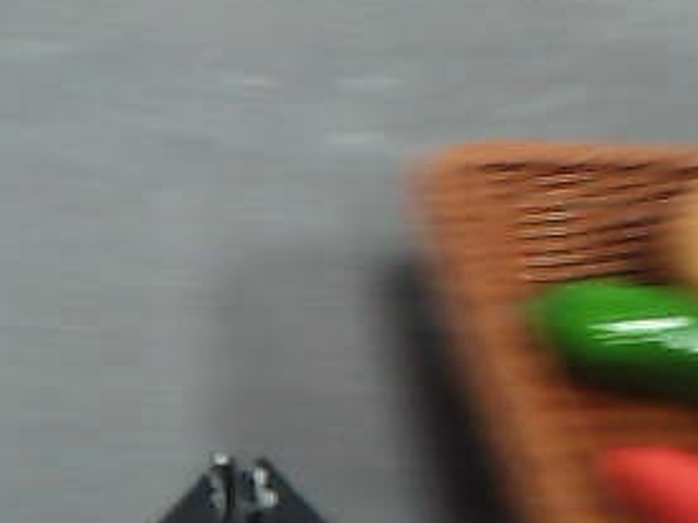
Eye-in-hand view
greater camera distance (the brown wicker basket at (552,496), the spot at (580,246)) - The spot at (580,246)
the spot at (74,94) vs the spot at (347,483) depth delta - 9 inches
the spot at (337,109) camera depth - 22 inches
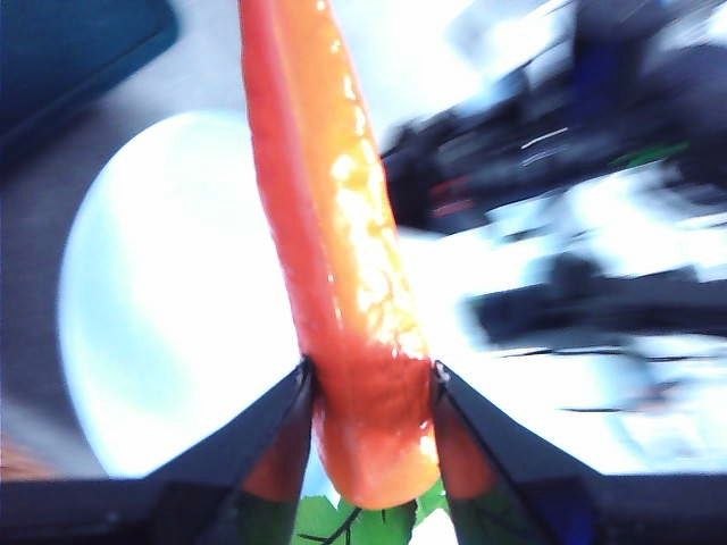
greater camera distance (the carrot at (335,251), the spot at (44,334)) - The spot at (44,334)
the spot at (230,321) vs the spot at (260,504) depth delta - 9 inches
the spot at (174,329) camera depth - 11 inches
